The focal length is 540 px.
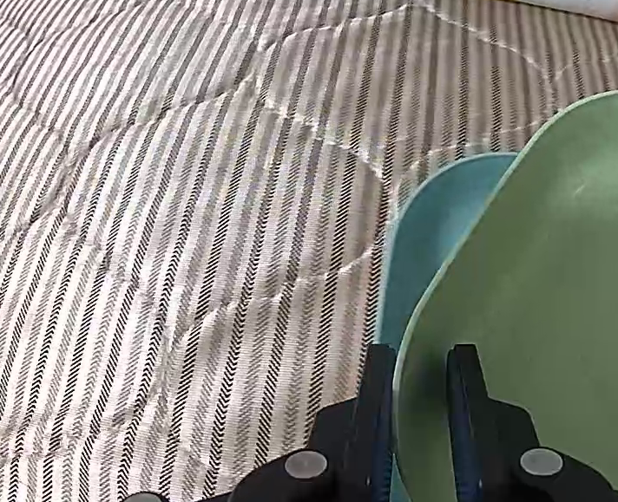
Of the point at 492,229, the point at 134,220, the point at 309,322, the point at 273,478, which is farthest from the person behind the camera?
the point at 134,220

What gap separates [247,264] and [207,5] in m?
0.171

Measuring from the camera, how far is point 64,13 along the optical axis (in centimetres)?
29.6

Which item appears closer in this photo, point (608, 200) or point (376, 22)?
point (608, 200)

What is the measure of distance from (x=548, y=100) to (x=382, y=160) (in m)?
0.096

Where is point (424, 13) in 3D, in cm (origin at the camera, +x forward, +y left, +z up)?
(27.5, -6.1, 13.4)

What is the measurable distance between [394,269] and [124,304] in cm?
11.2

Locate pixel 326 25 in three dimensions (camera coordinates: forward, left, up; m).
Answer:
(0.273, -0.006, 0.122)

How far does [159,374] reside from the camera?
0.629 feet

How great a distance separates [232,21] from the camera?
279mm

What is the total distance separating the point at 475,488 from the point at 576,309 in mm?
80

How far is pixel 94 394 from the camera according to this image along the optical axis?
7.45 inches

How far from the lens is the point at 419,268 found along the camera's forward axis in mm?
161

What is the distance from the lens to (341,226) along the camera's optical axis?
0.214 meters

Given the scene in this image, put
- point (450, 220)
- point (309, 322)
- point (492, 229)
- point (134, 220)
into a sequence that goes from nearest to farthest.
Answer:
point (492, 229) < point (450, 220) < point (309, 322) < point (134, 220)

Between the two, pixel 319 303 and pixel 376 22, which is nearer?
pixel 319 303

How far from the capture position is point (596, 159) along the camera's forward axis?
137mm

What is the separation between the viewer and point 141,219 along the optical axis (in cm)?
22.2

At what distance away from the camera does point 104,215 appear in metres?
0.225

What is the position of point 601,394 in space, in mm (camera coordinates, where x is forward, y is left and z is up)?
(125, -77, -40)

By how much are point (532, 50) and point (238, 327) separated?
0.691 ft

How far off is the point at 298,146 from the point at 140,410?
13.0cm

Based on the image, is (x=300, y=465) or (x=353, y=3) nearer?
(x=300, y=465)
